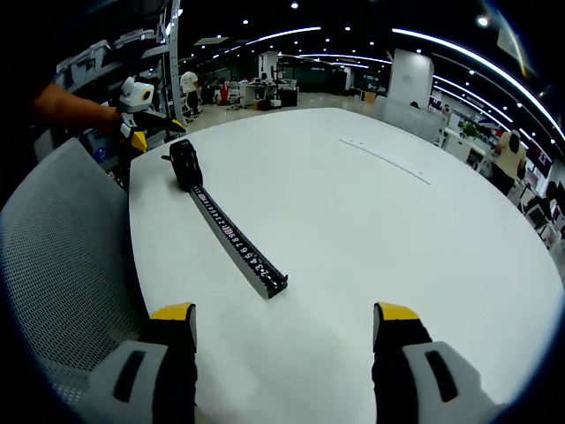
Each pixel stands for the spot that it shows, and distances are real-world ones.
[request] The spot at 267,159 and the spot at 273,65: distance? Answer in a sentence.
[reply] I'd say 638.1 centimetres.
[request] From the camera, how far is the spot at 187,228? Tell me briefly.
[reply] Estimated at 24.5 centimetres.
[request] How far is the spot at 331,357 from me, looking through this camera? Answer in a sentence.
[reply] It's about 13.2 centimetres away.
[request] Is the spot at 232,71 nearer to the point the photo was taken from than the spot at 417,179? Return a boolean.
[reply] false
